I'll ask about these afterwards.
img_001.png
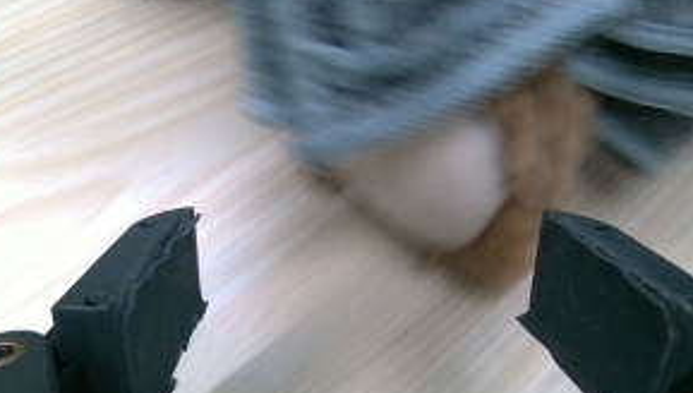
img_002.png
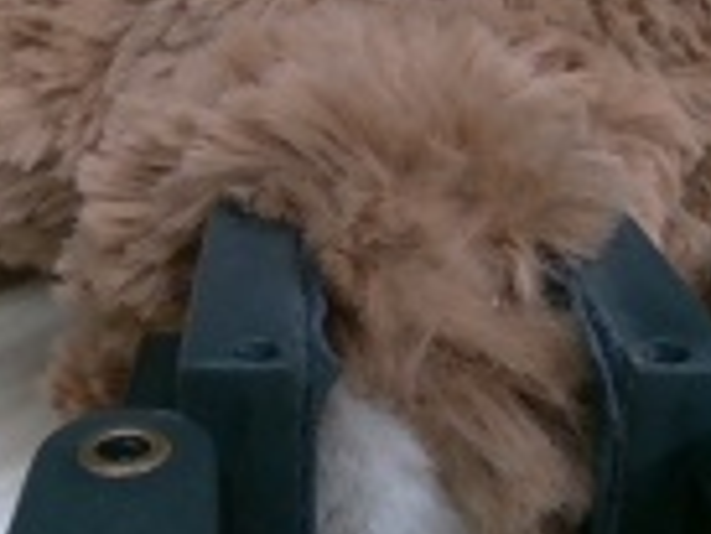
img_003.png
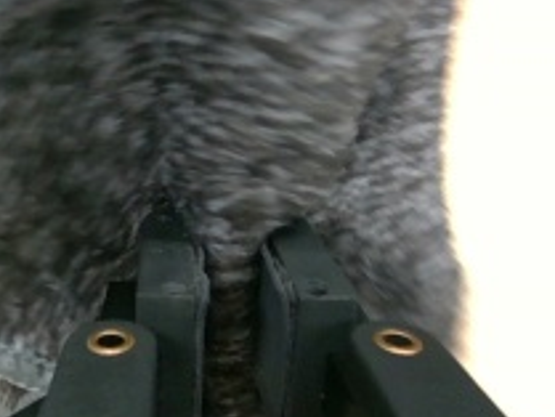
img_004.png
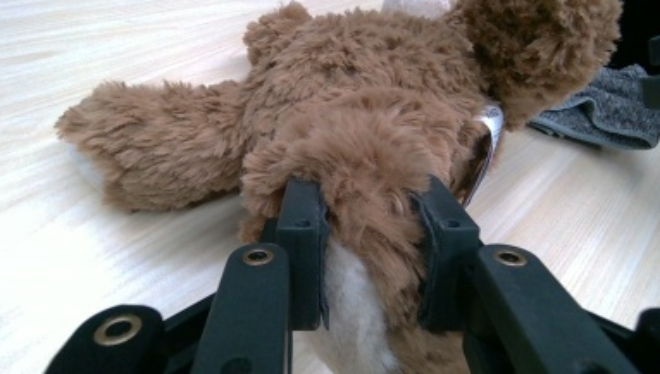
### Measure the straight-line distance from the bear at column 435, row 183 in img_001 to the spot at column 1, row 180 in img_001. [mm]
120mm

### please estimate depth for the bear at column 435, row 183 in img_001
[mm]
116mm

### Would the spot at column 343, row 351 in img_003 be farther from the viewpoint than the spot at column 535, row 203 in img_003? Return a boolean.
False

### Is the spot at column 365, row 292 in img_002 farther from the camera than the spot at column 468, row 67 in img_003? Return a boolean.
False

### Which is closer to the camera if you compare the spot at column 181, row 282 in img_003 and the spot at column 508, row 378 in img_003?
The spot at column 181, row 282 in img_003

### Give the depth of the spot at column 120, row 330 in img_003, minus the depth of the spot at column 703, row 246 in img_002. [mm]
-56mm

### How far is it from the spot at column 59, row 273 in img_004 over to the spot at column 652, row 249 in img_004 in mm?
403mm

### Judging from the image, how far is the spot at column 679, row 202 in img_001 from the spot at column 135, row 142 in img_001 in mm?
165mm

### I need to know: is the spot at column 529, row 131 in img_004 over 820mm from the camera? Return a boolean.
False

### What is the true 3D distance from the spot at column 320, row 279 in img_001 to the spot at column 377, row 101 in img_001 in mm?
52mm

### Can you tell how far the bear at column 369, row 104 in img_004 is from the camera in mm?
121mm

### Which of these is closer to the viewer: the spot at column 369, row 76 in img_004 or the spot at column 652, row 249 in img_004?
The spot at column 369, row 76 in img_004

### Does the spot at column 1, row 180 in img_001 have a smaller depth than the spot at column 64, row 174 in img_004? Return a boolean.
True

